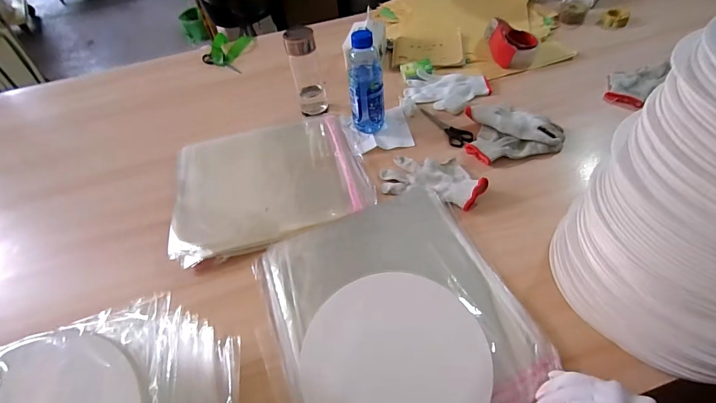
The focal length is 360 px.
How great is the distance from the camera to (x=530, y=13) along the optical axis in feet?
3.47

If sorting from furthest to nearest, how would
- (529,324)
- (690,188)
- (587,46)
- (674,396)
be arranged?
(587,46) > (674,396) > (529,324) > (690,188)

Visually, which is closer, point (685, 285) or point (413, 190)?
point (685, 285)

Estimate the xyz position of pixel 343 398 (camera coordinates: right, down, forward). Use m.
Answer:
(-0.018, 0.245, 0.450)

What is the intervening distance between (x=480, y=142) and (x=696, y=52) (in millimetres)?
390

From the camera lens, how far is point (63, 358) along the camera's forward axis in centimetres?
35.4

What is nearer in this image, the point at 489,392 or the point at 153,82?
the point at 489,392

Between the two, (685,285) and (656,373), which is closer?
(685,285)

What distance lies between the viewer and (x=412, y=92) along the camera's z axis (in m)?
0.86

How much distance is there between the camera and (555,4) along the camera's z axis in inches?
42.59

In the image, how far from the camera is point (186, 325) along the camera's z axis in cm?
43.2

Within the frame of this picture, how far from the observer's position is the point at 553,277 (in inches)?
20.94

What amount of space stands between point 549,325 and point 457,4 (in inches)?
39.41

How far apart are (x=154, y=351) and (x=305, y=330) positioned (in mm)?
203

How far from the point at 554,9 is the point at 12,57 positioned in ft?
8.51

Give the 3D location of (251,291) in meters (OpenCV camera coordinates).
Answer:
(-0.168, 0.140, 0.566)

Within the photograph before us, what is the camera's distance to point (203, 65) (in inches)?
41.05

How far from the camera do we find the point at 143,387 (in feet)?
1.07

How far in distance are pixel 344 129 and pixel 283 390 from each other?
52.1cm

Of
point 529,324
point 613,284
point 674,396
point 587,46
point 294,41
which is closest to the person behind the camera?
point 613,284

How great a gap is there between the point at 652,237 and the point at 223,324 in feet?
1.76

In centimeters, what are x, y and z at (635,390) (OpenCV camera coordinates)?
(33.1, 22.6, 43.1)

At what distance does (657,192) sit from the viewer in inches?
13.79
